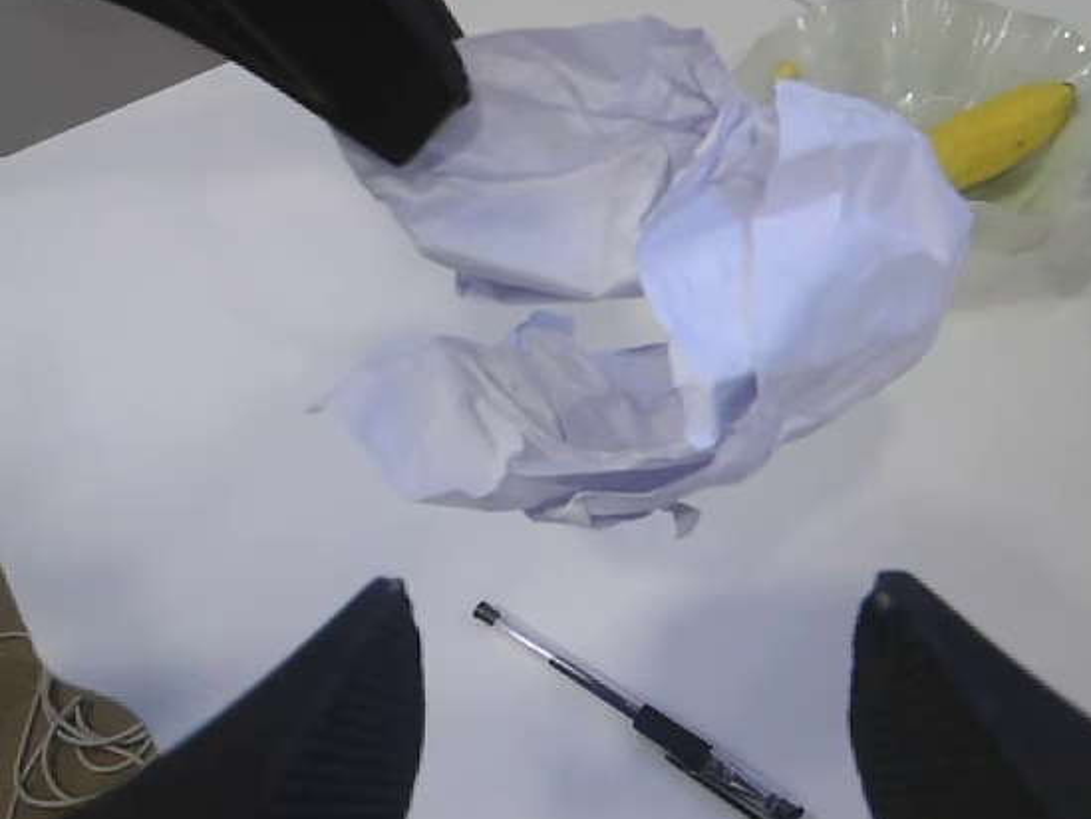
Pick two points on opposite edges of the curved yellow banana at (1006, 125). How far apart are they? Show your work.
Physical span ≈ 3.7 cm
Endpoints: (993, 98), (1023, 157)
Apparent span = √((1023 − 993)² + (157 − 98)²) = 66 px
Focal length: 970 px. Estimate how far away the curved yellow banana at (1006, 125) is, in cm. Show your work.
Depth = focal length × physical span ÷ apparent span = 970 × 3.7 ÷ 66 = 54.4 cm
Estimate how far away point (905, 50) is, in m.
0.614
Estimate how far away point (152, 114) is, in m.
0.701
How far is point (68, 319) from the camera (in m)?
0.567
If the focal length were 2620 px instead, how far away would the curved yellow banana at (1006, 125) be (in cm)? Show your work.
Depth = focal length × physical span ÷ apparent span = 2620 × 3.7 ÷ 66 = 146.9 cm
